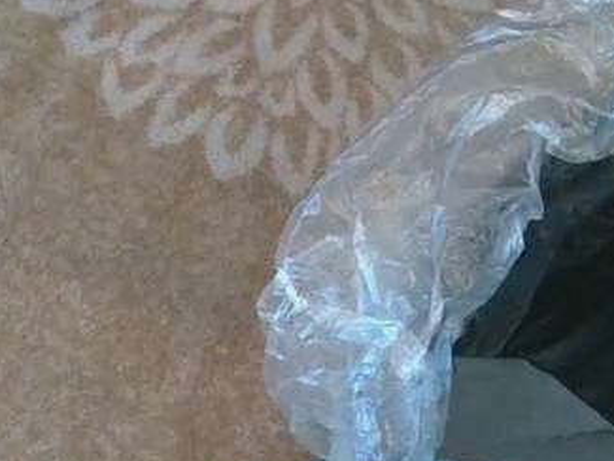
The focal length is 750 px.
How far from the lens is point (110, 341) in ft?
1.516

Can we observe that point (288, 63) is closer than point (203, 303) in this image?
No

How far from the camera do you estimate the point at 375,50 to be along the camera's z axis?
0.572 meters

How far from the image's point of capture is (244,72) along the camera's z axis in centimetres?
54.8

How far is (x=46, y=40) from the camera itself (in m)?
0.533

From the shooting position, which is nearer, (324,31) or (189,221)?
(189,221)

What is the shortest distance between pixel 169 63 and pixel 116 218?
0.406ft

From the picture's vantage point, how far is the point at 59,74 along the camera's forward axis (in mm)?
524

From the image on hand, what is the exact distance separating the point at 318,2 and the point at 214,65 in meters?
0.099

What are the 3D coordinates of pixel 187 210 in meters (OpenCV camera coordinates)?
(-0.079, -0.013, 0.501)

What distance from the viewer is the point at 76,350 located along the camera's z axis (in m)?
0.456

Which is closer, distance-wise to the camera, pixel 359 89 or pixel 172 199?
pixel 172 199

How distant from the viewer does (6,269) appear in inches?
18.47

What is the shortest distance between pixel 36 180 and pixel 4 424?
15.8cm

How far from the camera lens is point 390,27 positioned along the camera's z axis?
0.582 meters

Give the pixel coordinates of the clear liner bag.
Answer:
(477, 256)

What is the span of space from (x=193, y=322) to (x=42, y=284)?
9.7cm

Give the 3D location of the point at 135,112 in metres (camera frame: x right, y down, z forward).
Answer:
(-0.118, -0.080, 0.522)
